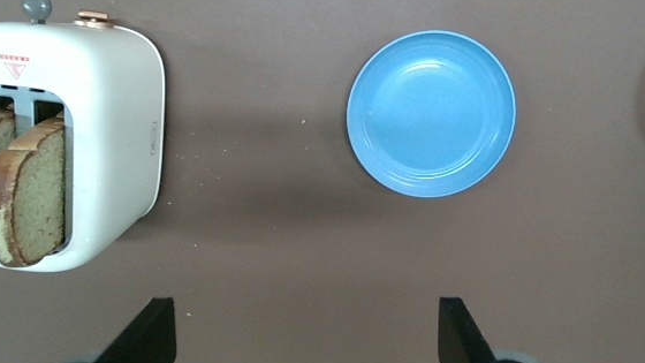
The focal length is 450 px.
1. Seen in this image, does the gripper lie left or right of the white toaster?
Right
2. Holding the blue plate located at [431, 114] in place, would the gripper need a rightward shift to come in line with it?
Yes
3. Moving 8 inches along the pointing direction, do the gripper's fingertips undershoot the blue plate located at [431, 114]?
Yes
